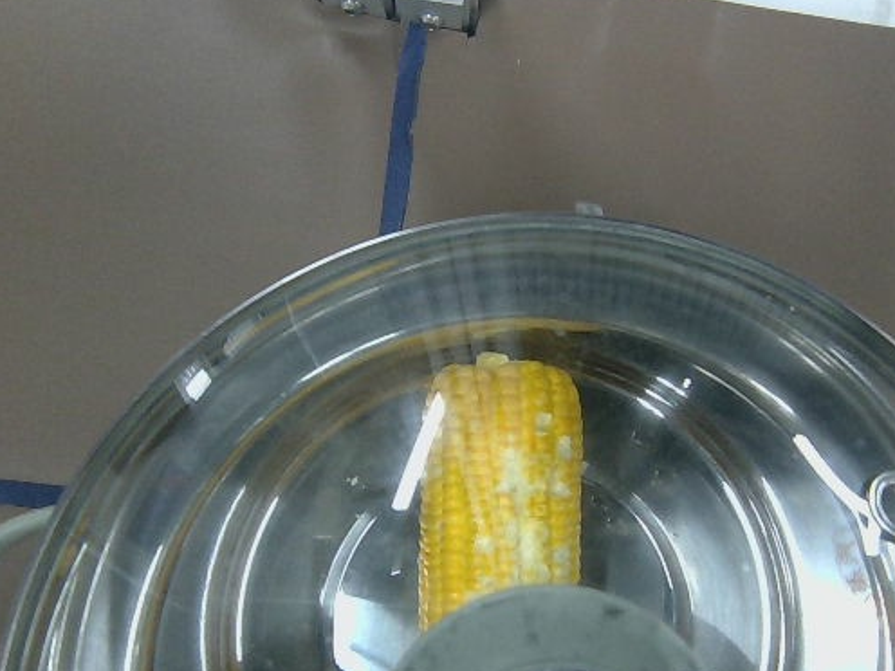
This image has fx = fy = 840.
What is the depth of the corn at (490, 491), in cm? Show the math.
Actual span ≈ 4.8 cm
Endpoints: (423, 490), (580, 494)
Span in pixels = √((580 - 423)² + (494 - 490)²) = 157 px
Distance = focal length × actual span / span in pixels = 840 × 4.8 / 157 = 25.7 cm
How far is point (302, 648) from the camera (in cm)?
28.8
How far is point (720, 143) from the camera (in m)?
0.360
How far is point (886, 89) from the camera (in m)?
0.364
